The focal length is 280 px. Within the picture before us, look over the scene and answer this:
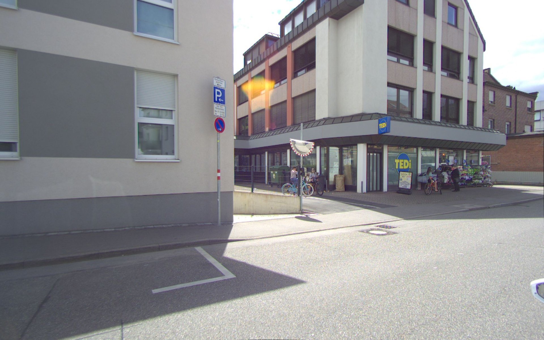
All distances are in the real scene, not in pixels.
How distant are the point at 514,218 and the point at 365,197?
530 centimetres

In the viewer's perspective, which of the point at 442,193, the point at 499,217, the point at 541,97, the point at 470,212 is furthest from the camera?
the point at 541,97

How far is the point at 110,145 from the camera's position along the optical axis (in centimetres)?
645

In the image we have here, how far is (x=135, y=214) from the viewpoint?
6.73 m

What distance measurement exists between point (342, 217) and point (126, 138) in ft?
20.9

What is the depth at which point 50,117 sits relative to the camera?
5.90 m

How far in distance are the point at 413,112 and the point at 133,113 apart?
15808 mm

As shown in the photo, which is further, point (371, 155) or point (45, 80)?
point (371, 155)

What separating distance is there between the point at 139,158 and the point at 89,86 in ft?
6.06

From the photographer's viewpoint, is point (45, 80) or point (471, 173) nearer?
point (45, 80)

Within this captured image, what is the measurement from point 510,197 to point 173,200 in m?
15.8

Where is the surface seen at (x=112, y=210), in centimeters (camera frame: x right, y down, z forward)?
(-377, 85, 652)

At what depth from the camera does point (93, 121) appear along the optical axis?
247 inches

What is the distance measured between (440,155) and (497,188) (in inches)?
149

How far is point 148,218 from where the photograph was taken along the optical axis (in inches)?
272

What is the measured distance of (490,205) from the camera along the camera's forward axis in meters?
12.1

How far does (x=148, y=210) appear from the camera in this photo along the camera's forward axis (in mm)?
6918

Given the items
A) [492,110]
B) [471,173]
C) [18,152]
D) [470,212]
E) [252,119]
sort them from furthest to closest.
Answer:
[492,110], [252,119], [471,173], [470,212], [18,152]

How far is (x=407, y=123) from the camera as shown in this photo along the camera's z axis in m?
14.9

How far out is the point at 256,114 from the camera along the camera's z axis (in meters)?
24.3

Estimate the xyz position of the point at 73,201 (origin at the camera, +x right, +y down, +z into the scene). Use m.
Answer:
(-4.42, 0.63, 6.15)

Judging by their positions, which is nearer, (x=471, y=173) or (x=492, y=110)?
(x=471, y=173)

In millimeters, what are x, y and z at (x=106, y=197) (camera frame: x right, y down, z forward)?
(-3903, 570, 6477)
